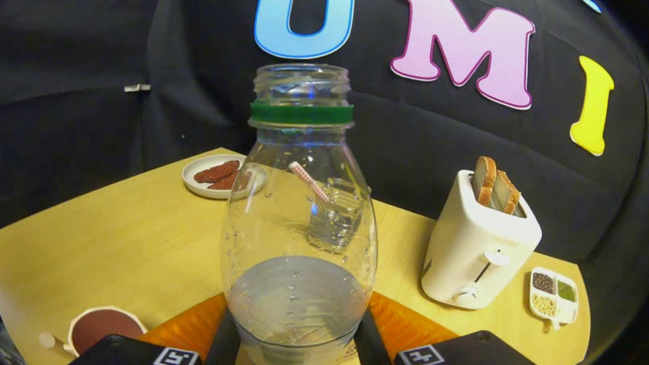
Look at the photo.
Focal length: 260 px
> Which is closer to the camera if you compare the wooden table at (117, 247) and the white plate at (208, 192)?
wooden table
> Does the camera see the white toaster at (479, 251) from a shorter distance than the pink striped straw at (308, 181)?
no
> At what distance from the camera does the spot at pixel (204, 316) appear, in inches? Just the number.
3.9
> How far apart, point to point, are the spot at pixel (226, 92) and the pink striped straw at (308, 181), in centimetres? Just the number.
80.7
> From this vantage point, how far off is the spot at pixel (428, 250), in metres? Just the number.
0.374
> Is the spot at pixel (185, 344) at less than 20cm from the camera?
yes
